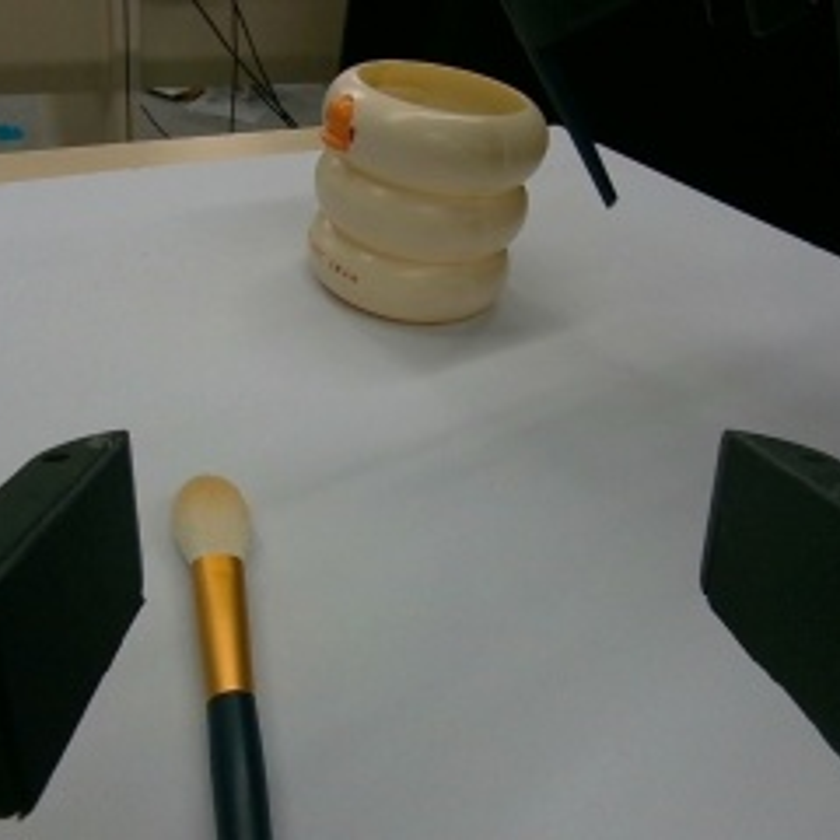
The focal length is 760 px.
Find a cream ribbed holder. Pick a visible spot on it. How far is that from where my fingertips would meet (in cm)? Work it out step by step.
Where the fingertips would meet: at (429, 470), depth ~ 11.4 cm
Cream ribbed holder: at (432, 131), depth ~ 30.8 cm
Forward = object depth - fingertip depth = 30.8 - 11.4 = 19.4 cm
Right of the fingertips ~ 1.8 cm
Down from the fingertips ~ -12.5 cm
Total distance = sqrt(forward**2 + right**2 + down**2) = sqrt(19.4**2 + 1.8**2 + (-12.5)**2) = 23.1 cm
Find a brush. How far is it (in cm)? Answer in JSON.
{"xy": [211, 516], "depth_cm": 23.6}
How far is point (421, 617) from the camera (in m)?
0.235
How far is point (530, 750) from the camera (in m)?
0.206
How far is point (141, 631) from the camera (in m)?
0.216
